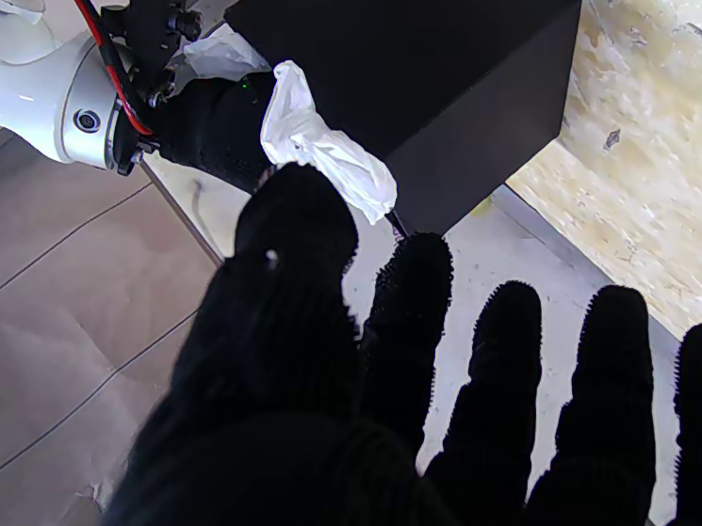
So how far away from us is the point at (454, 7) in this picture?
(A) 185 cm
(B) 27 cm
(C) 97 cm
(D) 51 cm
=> B
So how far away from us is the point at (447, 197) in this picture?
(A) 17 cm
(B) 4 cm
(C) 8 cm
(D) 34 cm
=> D
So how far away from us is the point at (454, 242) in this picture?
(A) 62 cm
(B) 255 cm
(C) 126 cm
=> A
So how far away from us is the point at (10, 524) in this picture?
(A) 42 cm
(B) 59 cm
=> B
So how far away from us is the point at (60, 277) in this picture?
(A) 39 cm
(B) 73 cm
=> B
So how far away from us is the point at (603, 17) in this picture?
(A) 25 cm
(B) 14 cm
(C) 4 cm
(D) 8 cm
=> A
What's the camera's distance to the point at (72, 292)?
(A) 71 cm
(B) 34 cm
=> A
